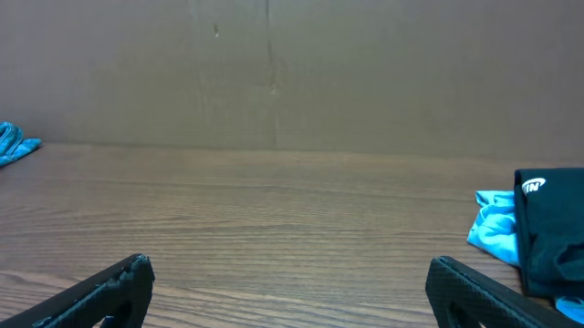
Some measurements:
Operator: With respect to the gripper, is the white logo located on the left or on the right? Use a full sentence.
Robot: To reach the white logo, the hand has to go right.
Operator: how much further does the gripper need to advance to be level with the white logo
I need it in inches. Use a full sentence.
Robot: In the pointing direction, the distance still to close between the jaws and the white logo is 9.4 inches.
